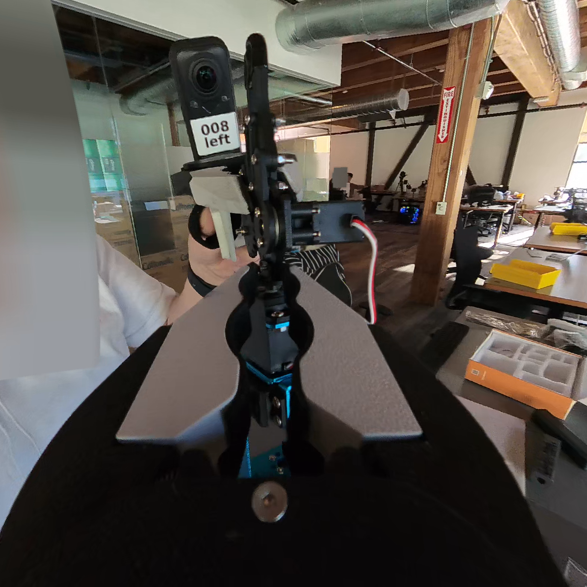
If I'm looking through this camera, how far away is pixel (170, 130)?
4.62 metres

Pixel (374, 42) vs pixel (511, 34): how much deeper into the scene is the first?
0.90 metres

Report the depth value at pixel (127, 91).
4.09 metres

Estimate depth: pixel (341, 285).
2.00 metres

Can you tell how much farther the camera is from pixel (569, 26) than from pixel (235, 52)?
0.82 metres

